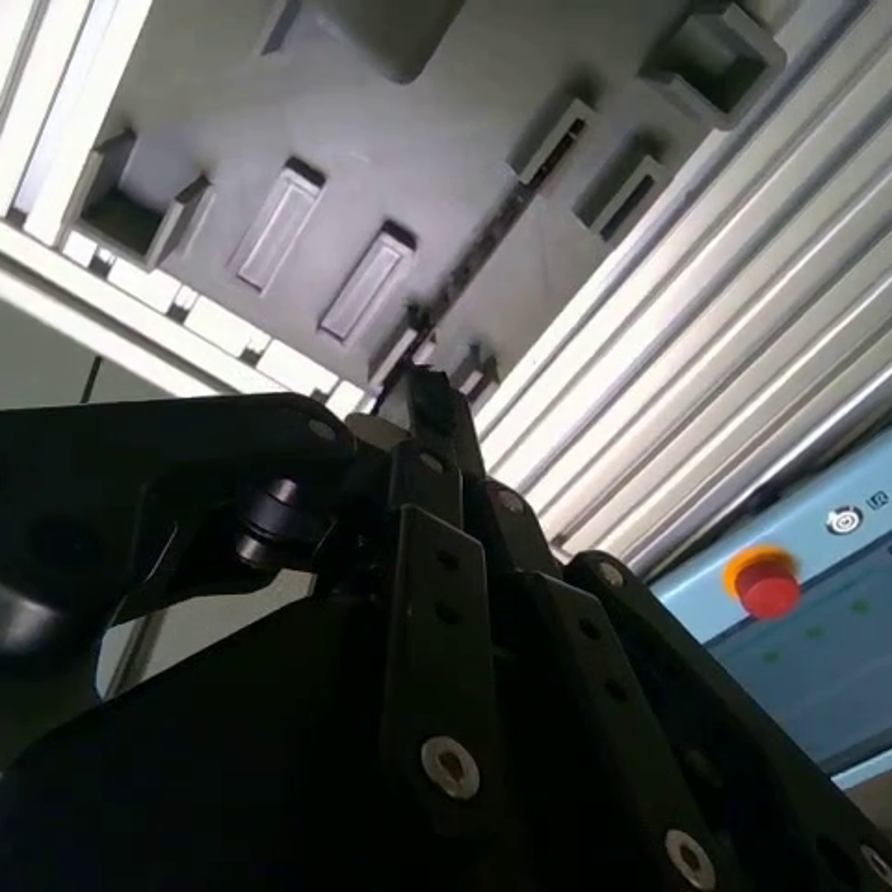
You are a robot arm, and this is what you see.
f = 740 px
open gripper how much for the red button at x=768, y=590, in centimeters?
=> Looks like 2.8 centimeters.
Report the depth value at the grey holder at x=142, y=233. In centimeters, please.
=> It's about 30.0 centimeters away.
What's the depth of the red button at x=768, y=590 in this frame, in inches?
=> Maybe 14.4 inches.
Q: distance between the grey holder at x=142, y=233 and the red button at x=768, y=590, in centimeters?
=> About 33.8 centimeters, straight-line.
